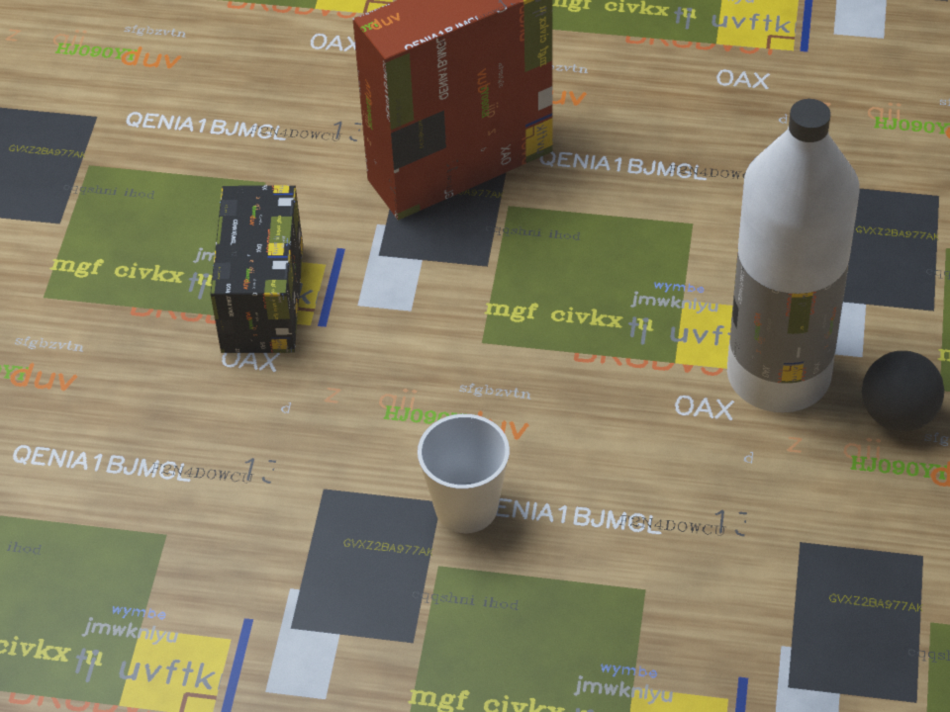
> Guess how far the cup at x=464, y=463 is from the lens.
It's 1.91 meters away.
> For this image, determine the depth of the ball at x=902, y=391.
That's 1.90 meters.
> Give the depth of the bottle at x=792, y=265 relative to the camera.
Maybe 1.82 meters.
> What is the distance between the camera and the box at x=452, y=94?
Approximately 2.03 meters.
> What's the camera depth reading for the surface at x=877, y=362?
Estimated at 1.93 meters.
